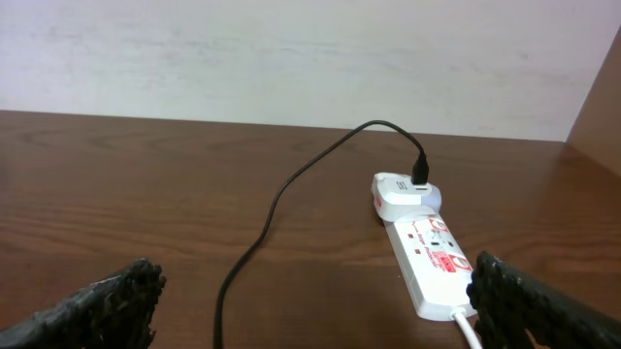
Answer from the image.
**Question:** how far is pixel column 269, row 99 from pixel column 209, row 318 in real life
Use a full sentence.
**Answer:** Measured in 3D, the distance from pixel column 209, row 318 to pixel column 269, row 99 is 42.0 centimetres.

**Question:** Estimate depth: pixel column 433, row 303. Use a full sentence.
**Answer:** From the lens, pixel column 433, row 303 is about 26.2 centimetres away.

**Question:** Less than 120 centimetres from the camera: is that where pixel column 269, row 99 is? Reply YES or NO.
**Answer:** YES.

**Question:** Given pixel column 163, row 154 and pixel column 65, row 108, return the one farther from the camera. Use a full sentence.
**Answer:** Given pixel column 163, row 154 and pixel column 65, row 108, the farther one from the lens is pixel column 65, row 108.

